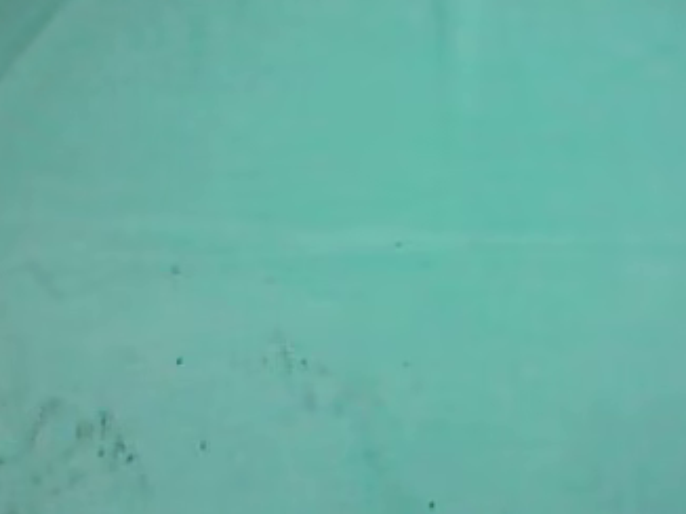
Q: Which sits in front relative to the camera, the spot at (520, 466) or the spot at (670, 121)?
A: The spot at (520, 466).
Q: Which sits in front relative to the camera, the spot at (565, 498) or the spot at (335, 352)?
A: The spot at (565, 498).
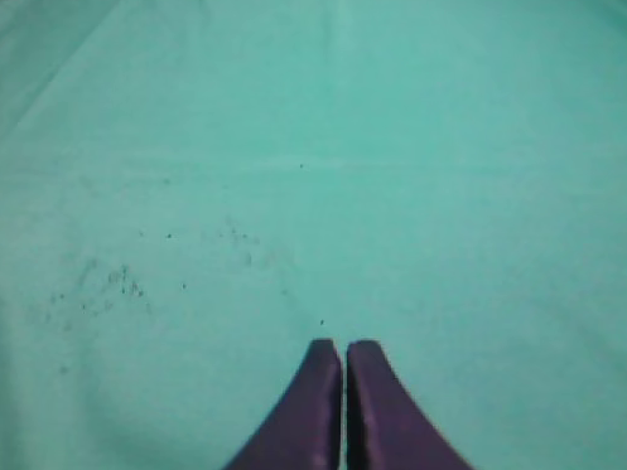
Q: Which sits in front relative to the camera, the spot at (438, 345) or the spot at (345, 216)?
A: The spot at (438, 345).
Q: Which sits in front relative to the camera, the spot at (424, 140) or the spot at (473, 436)?
A: The spot at (473, 436).
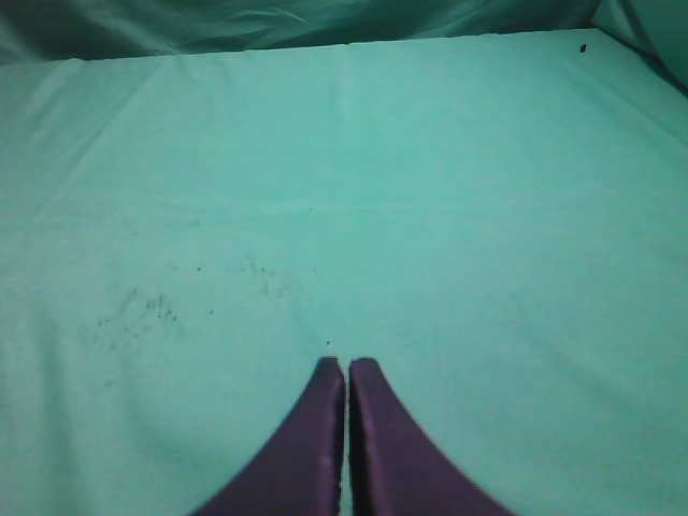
Q: Which sits in front relative to the camera, the spot at (581, 148) or the spot at (11, 103)?
A: The spot at (581, 148).
Q: Which sits in front relative to the camera, the spot at (626, 106) or the spot at (503, 32)?
A: The spot at (626, 106).
